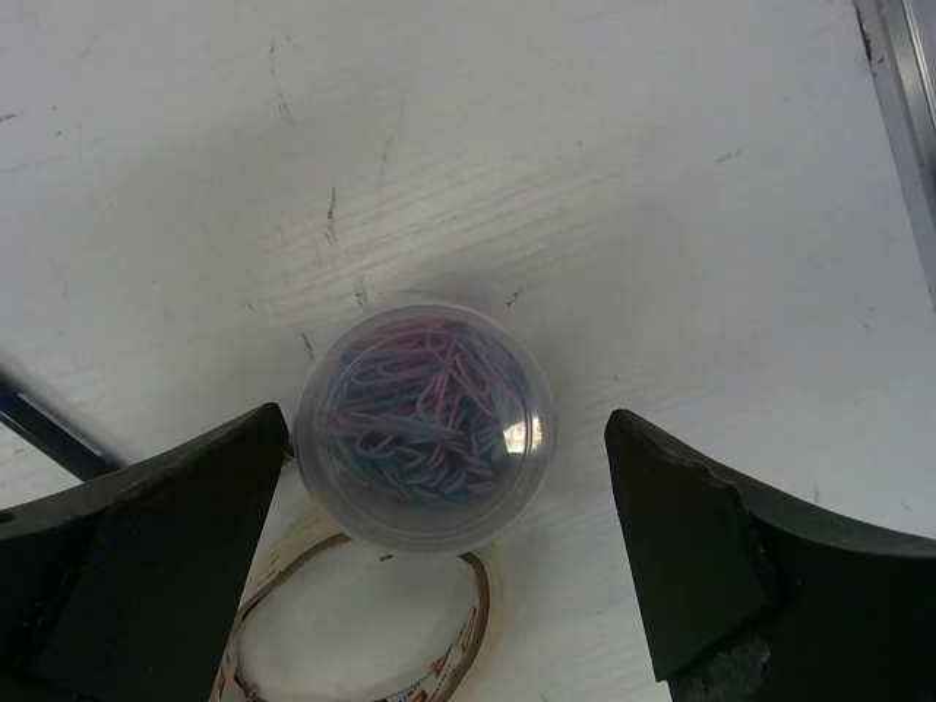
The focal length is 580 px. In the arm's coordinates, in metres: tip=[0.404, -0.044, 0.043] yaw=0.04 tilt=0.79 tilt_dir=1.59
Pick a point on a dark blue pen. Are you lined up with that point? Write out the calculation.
Dark blue pen: at (24, 416)
Spot straight below the gripper: (444, 423)
Offset right in the image ≈ -0.126 m
Offset up in the image ≈ -0.004 m
Image right, in the arm's axes = (cos(yaw), sin(yaw)) = (cos(0.04), sin(0.04)) = (0.999, 0.040)
Image up, in the arm's axes = (-sin(yaw), cos(yaw)) = (-0.040, 0.999)
Move = offset right × image right + offset up × image up = -0.126 × (0.999, 0.040) + (-0.004) × (-0.040, 0.999) = (-0.126, -0.009) m
Goal = tip + move = (0.404, -0.044) + (-0.126, -0.009) = (0.278, -0.053) m
Length of the move = √((-0.126)² + (-0.009)²) = 0.126 m
Lined up (within 0.02 m)? 0.126 ≥ 0.02, so no
